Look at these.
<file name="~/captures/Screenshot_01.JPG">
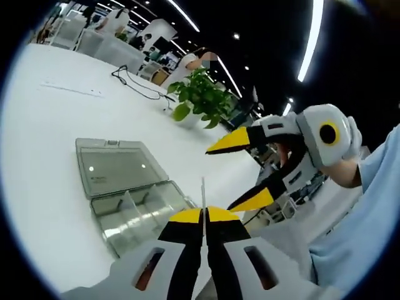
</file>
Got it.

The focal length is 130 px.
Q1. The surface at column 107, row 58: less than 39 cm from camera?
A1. no

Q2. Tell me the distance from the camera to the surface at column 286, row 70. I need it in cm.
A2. 256.3 cm

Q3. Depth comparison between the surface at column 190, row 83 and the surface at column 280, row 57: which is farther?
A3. the surface at column 280, row 57

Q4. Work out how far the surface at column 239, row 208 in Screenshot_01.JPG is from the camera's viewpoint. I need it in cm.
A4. 12.0 cm

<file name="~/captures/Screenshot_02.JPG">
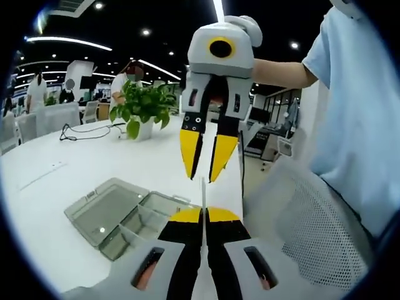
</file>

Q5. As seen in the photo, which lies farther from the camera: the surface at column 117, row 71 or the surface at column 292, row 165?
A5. the surface at column 117, row 71

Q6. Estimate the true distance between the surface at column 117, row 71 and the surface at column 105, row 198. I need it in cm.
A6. 558.4 cm

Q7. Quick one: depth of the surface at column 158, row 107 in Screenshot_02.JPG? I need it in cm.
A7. 58.1 cm

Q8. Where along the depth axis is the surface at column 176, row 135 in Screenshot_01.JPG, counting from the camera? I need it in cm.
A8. 53.7 cm

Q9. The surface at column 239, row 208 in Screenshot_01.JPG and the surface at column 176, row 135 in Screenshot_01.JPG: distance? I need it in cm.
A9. 45.8 cm

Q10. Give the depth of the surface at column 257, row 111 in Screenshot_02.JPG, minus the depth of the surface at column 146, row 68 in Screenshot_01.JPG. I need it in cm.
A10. 144.4 cm

